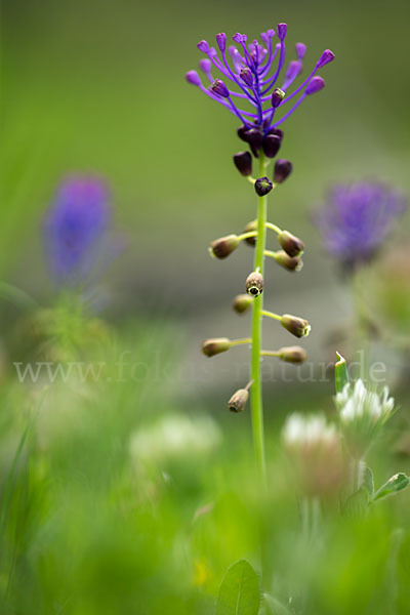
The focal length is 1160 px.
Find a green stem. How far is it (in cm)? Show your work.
Pixel: (257, 336)
Edges: (260, 152), (263, 481)
Apparent size = √((263 - 260)² + (481 - 152)²) = 329 px
Real size ≈ 7.5 cm
Depth = focal length · real size / apparent size = 1160 · 7.5 / 329 = 26.4 cm
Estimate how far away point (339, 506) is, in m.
0.249
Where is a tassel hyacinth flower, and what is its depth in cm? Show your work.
Pixel: (262, 134)
Edges: (262, 33), (262, 479)
Apparent size = 479 - 33 = 446 px
Real size ≈ 10.6 cm
Depth = focal length · real size / apparent size = 1160 · 10.6 / 446 = 27.6 cm
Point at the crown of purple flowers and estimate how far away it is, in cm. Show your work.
Pixel: (257, 77)
Edges: (189, 71), (324, 85)
Apparent size = √((324 - 189)² + (85 - 71)²) = 136 px
Real size ≈ 3.2 cm
Depth = focal length · real size / apparent size = 1160 · 3.2 / 136 = 27.3 cm
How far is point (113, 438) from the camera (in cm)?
27.7
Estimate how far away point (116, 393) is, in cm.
29.7
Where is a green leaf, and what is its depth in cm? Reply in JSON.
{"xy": [340, 373], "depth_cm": 25.2}
